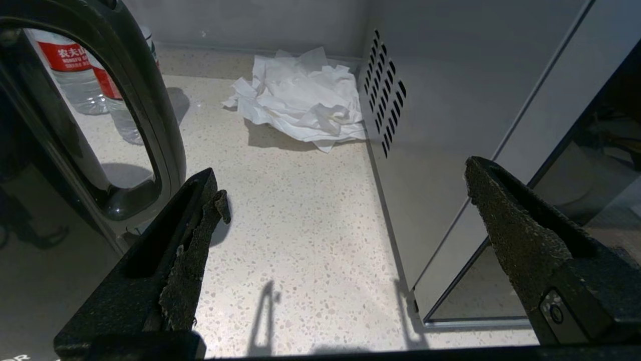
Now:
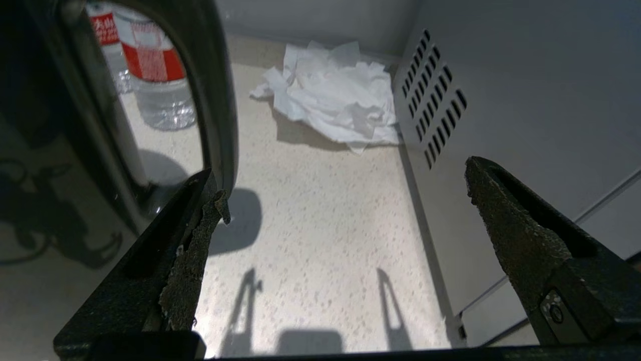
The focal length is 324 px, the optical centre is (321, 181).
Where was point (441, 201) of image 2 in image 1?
[395, 186]
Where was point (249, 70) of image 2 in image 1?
[221, 83]
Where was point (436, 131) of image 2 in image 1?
[388, 122]
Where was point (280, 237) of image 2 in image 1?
[249, 233]
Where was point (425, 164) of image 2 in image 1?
[383, 154]
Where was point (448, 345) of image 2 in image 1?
[409, 321]
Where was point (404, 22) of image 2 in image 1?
[364, 24]
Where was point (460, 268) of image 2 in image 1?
[411, 247]
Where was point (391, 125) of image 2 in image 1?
[358, 122]
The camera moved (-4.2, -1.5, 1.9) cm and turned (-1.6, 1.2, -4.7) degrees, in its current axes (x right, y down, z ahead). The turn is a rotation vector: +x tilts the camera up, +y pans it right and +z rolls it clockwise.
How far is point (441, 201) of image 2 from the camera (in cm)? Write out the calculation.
Match in image 1: (395, 186)
Lens distortion: small
Corrected for the turn = (395, 186) rotated by (1.6, -1.2, 4.7) degrees = (388, 183)
Disparity in x = 388 - 441 = -53 px
Pixels from centre = 388 - 321 = 67 px
Depth = (focal length * move right - pixels from centre * move ahead) / disparity = (324 * (-4.2) - 67 * 1.9) / (-53) = (-1360.8 - 127.3) / (-53) = -1488.1 / (-53) = 28.1 cm
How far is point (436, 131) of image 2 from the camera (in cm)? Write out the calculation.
Match in image 1: (388, 122)
Lens distortion: small
Corrected for the turn = (388, 122) rotated by (1.6, -1.2, 4.7) degrees = (386, 118)
Disparity in x = 386 - 436 = -50 px
Pixels from centre = 386 - 321 = 65 px
Depth = (focal length * move right - pixels from centre * move ahead) / disparity = (324 * (-4.2) - 65 * 1.9) / (-50) = (-1360.8 - 123.5) / (-50) = -1484.3 / (-50) = 29.7 cm
